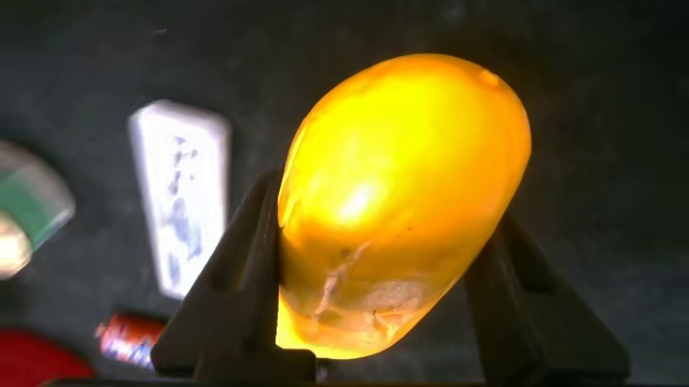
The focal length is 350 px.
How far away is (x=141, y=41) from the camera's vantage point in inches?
5.11

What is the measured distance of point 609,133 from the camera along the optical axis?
126 mm

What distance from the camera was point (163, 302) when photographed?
0.806 ft

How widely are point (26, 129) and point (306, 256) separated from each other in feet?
0.542

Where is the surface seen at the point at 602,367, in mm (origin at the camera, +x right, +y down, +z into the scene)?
(51, 34, 68)

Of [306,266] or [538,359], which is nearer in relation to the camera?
[538,359]

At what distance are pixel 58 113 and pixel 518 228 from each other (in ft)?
0.637

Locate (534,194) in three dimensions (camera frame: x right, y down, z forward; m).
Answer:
(0.082, -0.001, 0.148)

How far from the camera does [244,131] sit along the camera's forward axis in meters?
0.149

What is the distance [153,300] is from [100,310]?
0.058 meters

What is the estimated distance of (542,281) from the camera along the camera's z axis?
0.088 meters

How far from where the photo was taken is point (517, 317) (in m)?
0.080

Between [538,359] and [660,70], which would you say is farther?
[660,70]

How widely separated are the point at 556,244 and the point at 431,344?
0.360 ft

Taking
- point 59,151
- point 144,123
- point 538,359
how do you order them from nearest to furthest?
point 538,359
point 144,123
point 59,151

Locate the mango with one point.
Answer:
(404, 199)

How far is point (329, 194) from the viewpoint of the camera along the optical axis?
86 mm

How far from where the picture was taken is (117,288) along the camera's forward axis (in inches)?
9.57
